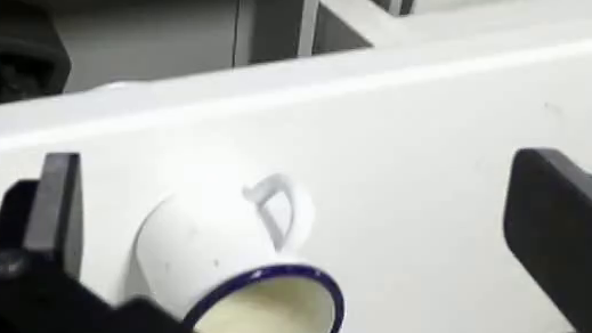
The surface at (111,144) or the surface at (58,31): which one is nearer the camera?
(A) the surface at (58,31)
(B) the surface at (111,144)
B
Determine the distance from the surface at (438,130) to the surface at (58,31).
(A) 26.5 cm
(B) 3.0 cm
(C) 12.7 cm
(D) 6.1 cm
A
What's the length of the vector from the surface at (546,33) to the surface at (278,50)?
(A) 54.4 cm
(B) 32.9 cm
(C) 19.9 cm
(D) 89.9 cm
C
Tell me if the surface at (407,17) is beyond 25 cm from the camera.
(A) No
(B) Yes
B
I'd like the distance from the camera to the surface at (546,33).
(A) 27.3 cm
(B) 50.9 cm
(C) 14.6 cm
B
Taking depth into account, what's the distance between the surface at (456,219) and the surface at (407,17)?
(A) 61.7 cm
(B) 14.2 cm
(C) 29.6 cm
B
Please report the distance between the lens and the surface at (438,130).
(A) 83.0 cm
(B) 47.8 cm
(C) 144.0 cm
B
